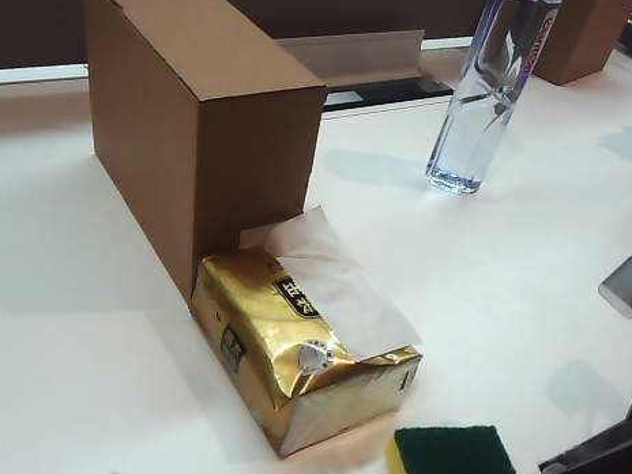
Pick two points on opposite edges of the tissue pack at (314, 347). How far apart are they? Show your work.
Physical span ≈ 13.7 cm
Opposite edges: (255, 248), (359, 423)
Span in the image = √((359 − 255)² + (423 − 248)²) = 204 px
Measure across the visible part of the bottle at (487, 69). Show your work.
Physical span ≈ 5.9 cm
Opposite edges: (465, 61), (524, 84)
Span in the image = √((524 − 465)² + (84 − 61)²) = 63 px
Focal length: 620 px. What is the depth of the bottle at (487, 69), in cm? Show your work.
Depth = focal length × physical span ÷ span in the image = 620 × 5.9 ÷ 63 = 58.1 cm
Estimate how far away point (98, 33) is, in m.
0.500
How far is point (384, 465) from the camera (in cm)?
39.1
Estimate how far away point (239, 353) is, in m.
0.396
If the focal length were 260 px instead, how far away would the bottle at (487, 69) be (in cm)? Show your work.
Depth = focal length × physical span ÷ span in the image = 260 × 5.9 ÷ 63 = 24.3 cm
